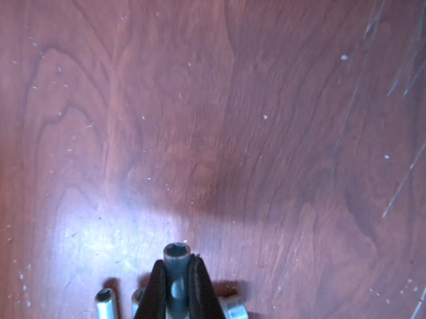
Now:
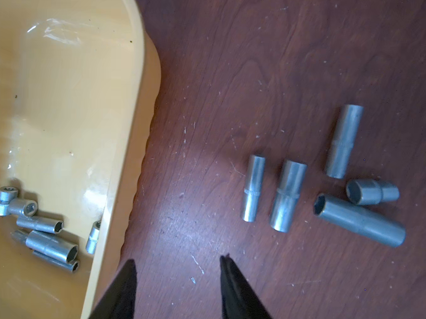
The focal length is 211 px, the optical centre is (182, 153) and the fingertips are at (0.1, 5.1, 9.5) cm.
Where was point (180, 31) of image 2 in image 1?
out of view
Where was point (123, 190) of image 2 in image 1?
out of view
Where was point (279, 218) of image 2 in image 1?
out of view
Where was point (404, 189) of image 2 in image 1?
[259, 294]
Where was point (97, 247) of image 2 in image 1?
out of view
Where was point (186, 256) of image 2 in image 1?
out of view
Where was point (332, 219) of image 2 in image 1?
out of view
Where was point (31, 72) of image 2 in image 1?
out of view
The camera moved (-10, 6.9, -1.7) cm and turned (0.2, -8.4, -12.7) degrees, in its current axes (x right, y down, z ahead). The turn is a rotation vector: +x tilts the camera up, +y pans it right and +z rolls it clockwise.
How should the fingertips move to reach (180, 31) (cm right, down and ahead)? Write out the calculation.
In image 1: out of view, so can't triangulate
Estimated depth ≈ 16.2 cm
Right of the camera ≈ -0.2 cm
Down from the camera ≈ -8.8 cm
From the fingertips = (right, down, depth) - fingertips = (-0.2, -8.8, 16.2) - (0.1, 5.1, 9.5) = (-0.3, -13.9, 6.7) cm
Would the fingertips close on that exact spot? no
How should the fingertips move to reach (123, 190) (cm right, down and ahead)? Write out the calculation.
In image 1: out of view, so can't triangulate
Estimated depth ≈ 13.1 cm
Right of the camera ≈ -3.7 cm
Down from the camera ≈ 2.1 cm
From the fingertips = (right, down, depth) - fingertips = (-3.7, 2.1, 13.1) - (0.1, 5.1, 9.5) = (-3.8, -3.0, 3.6) cm
Would the fingertips close on that exact spot? no
